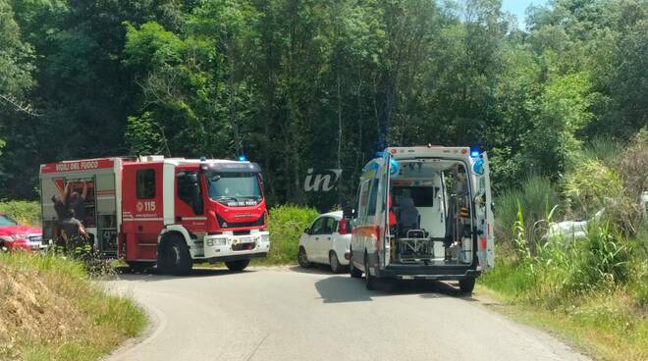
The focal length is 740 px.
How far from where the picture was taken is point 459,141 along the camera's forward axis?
35062 mm

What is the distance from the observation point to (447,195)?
16.7 meters

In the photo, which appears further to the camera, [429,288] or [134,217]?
[134,217]

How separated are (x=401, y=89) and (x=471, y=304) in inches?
871

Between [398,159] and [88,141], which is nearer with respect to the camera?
[398,159]

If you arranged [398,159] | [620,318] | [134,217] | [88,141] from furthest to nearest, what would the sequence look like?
[88,141], [134,217], [398,159], [620,318]

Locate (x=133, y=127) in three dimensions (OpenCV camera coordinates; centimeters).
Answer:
(-980, -275, 3794)

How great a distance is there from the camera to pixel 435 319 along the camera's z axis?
11.5 meters

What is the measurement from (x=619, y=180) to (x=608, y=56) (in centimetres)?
2621

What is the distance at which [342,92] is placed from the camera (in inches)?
1355

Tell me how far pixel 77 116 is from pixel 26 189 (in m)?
5.51

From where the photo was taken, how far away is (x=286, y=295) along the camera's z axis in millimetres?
15078

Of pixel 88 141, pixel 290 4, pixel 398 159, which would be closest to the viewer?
pixel 398 159

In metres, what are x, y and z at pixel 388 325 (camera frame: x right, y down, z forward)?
(0.96, 2.17, 11.05)

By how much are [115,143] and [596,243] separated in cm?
3687

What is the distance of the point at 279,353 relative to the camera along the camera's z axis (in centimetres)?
928

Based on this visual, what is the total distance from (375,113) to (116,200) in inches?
655

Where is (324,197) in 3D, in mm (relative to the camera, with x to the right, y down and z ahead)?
(23, 817, 35125)

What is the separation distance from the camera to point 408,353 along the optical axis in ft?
29.6

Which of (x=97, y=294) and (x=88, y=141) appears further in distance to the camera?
(x=88, y=141)

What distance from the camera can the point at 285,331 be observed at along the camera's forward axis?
35.8 feet

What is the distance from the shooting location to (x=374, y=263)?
47.7 feet

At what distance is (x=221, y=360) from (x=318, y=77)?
2654 cm
